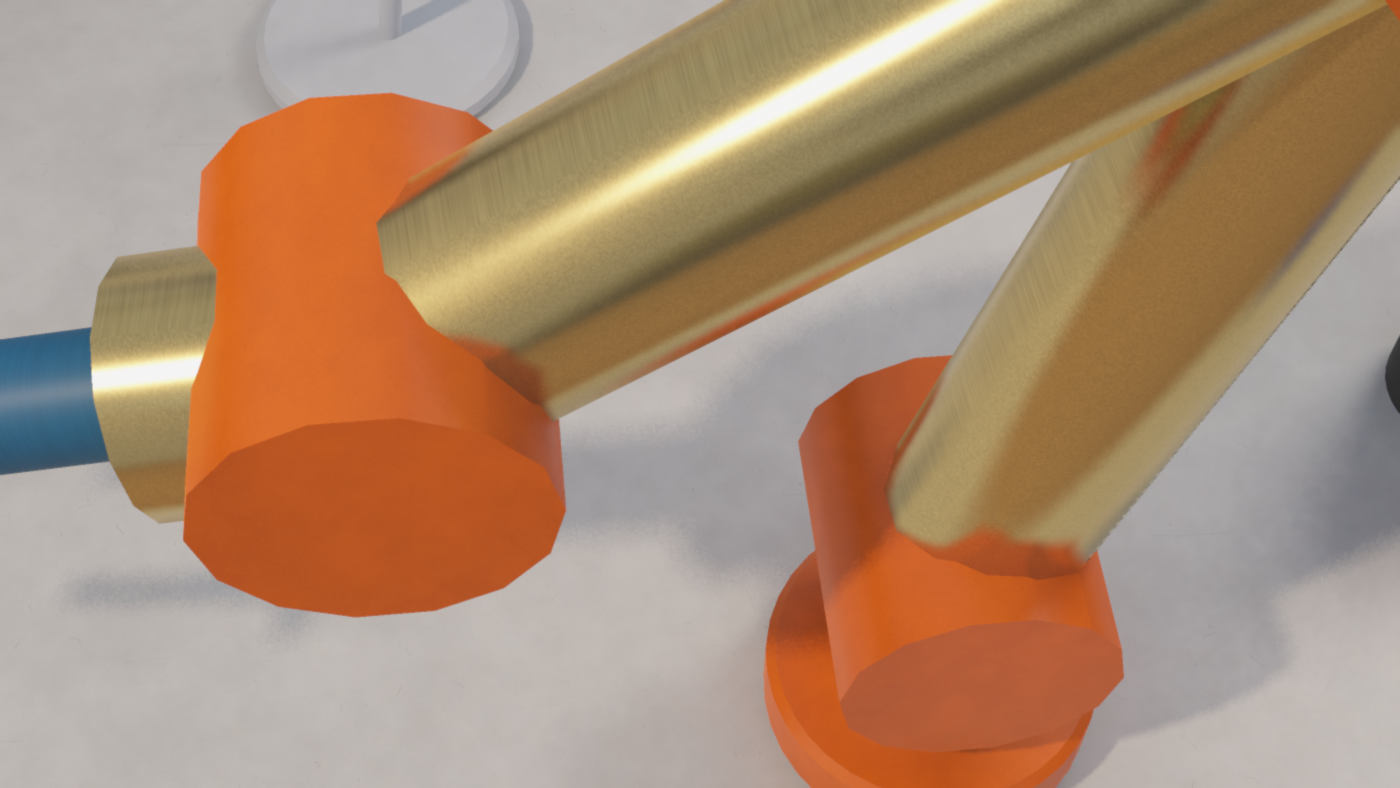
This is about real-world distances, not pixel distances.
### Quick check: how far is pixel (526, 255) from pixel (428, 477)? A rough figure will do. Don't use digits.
seven centimetres

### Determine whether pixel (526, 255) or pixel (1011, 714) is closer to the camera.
pixel (526, 255)

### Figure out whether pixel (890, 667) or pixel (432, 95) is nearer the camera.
pixel (890, 667)

